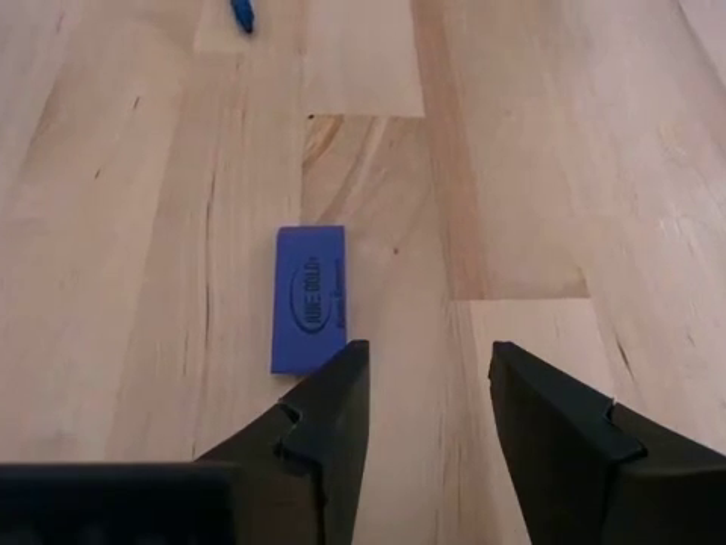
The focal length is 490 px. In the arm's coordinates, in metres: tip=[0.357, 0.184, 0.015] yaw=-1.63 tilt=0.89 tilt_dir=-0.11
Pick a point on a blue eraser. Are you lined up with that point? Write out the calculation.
Blue eraser: pixel (310, 247)
Spot straight below the gripper: (419, 400)
Error right in the picture ≈ -0.033 m
Error up in the picture ≈ 0.043 m
Picture right, in the arm's axes = (cos(yaw), sin(yaw)) = (cos(-1.63), sin(-1.63)) = (-0.059, -0.998)
Picture up, in the arm's axes = (-sin(yaw), cos(yaw)) = (0.998, -0.059)
Move = error right × picture right + error up × picture up = -0.033 × (-0.059, -0.998) + 0.043 × (0.998, -0.059) = (0.045, 0.030) m
Target = tip + move = (0.357, 0.184) + (0.045, 0.030) = (0.402, 0.214) m
Distance to move = √(0.045² + 0.030²) = 0.054 m
Lined up (within 0.02 m)? 0.054 ≥ 0.02, so no
